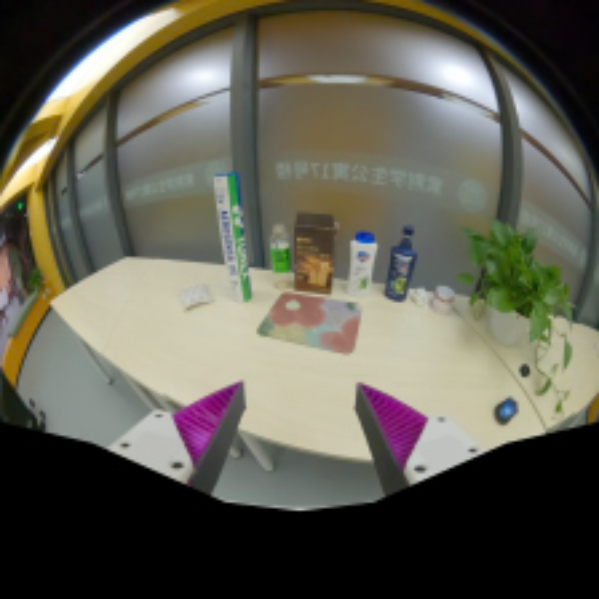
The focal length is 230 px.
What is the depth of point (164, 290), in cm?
79.3
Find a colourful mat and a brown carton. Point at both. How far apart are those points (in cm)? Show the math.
Colourful mat: at (308, 324), depth ≈ 62.5 cm
Brown carton: at (314, 252), depth ≈ 67.1 cm
Gap across the image ≈ 20.4 cm
Depth gap = 67.1 - 62.5 = 4.6 cm
Total distance = sqrt(gap across the image^2 + depth gap^2) = sqrt(20.4^2 + 4.6^2) = 20.9 cm
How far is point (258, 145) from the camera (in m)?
0.72
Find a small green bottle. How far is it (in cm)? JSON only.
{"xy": [279, 255], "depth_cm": 70.6}
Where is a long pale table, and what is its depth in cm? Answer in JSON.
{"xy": [188, 343], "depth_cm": 56.9}
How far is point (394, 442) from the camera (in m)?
0.09
